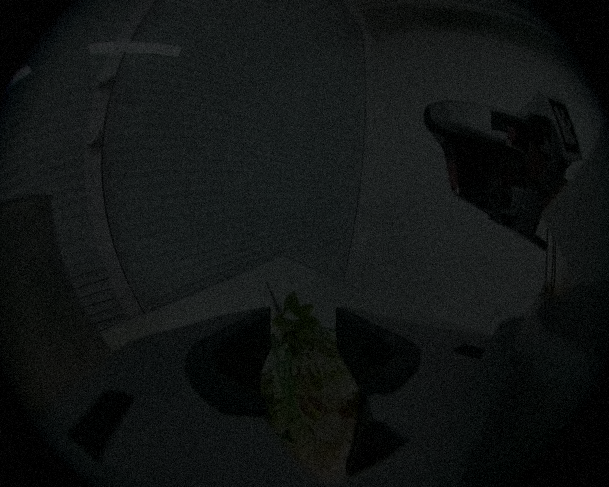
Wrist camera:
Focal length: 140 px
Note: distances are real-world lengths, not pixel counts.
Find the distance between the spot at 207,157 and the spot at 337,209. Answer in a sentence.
The distance of the spot at 207,157 from the spot at 337,209 is about 23.6 inches.
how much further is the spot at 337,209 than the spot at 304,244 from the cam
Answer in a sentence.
The difference in camera distance, the spot at 337,209 minus the spot at 304,244, is 5.4 inches.
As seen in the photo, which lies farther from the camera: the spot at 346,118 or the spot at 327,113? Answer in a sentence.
Between the spot at 346,118 and the spot at 327,113, the one lying at greater depth is the spot at 346,118.
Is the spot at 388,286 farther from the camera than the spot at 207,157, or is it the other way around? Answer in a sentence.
Comparing how far the spot at 388,286 and the spot at 207,157 are from the camera, the farther is the spot at 388,286.
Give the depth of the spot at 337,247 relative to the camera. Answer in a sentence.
Relative to the camera, the spot at 337,247 sits at a depth of 32.3 inches.
